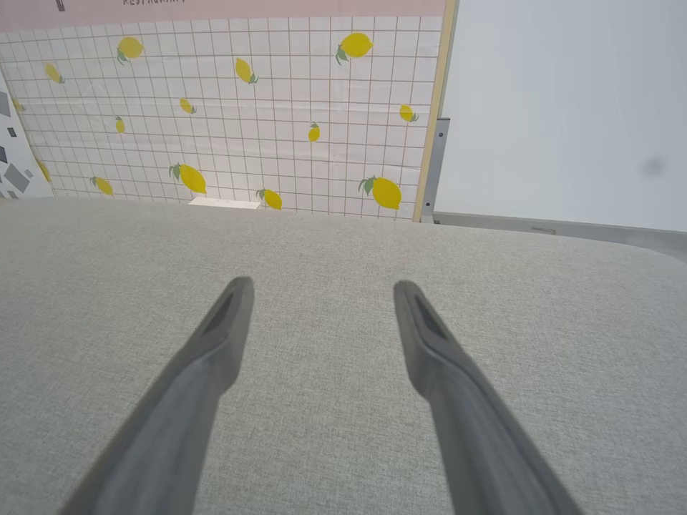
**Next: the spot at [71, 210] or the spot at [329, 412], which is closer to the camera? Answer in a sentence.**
It looks like the spot at [329, 412] is nearer.

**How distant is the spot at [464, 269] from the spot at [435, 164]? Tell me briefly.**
Straight line: 28.7 inches.

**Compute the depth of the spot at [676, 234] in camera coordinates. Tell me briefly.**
43.7 inches, roughly.

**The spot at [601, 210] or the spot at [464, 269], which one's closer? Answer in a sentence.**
The spot at [464, 269] is nearer.

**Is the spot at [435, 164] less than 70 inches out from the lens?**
yep

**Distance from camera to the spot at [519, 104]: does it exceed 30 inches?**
yep

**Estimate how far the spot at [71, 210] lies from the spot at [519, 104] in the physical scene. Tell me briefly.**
Roughly 41.5 inches in a straight line.

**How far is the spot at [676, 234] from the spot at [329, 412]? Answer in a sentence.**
It's about 52.5 inches.

